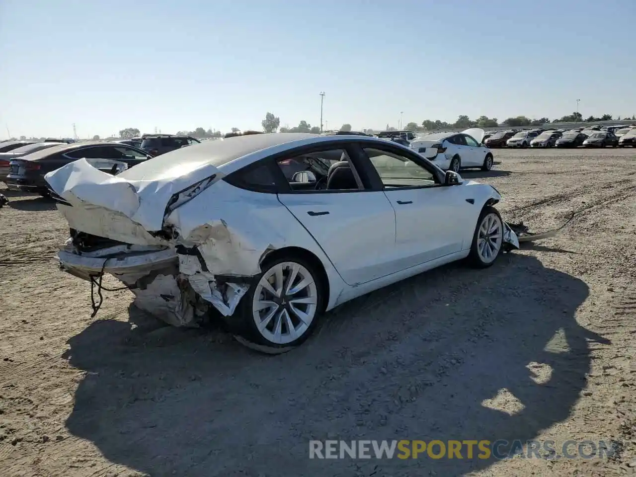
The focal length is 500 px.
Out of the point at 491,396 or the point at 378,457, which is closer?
the point at 378,457

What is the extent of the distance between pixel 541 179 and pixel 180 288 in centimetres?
1418

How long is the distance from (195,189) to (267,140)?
103 cm

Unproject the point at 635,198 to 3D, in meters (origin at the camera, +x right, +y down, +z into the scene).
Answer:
(6.86, -0.87, 10.70)

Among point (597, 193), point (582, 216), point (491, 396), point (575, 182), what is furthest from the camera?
point (575, 182)

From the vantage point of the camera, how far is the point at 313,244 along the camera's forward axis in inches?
152

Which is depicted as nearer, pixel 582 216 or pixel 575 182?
pixel 582 216

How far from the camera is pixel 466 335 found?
4090 mm

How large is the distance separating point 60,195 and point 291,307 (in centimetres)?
194

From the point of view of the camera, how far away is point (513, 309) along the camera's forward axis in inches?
181

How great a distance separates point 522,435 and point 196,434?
1.86 metres

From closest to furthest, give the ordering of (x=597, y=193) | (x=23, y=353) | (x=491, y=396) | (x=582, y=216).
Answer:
(x=491, y=396) < (x=23, y=353) < (x=582, y=216) < (x=597, y=193)

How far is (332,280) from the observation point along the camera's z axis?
13.3 feet

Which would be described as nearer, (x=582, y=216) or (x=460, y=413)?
(x=460, y=413)

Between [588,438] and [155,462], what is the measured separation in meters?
2.36

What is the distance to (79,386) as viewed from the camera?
3373 millimetres

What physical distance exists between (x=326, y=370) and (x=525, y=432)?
1.35m

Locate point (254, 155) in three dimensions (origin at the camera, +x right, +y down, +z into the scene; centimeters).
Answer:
(-49, -64, 385)

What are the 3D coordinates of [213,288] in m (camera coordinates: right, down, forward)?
(-0.73, 0.35, 3.47)

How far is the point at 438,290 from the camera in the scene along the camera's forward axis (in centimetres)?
514

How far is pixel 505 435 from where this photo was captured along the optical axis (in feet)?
9.24

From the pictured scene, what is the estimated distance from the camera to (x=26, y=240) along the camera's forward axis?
7891mm

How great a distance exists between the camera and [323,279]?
402 cm
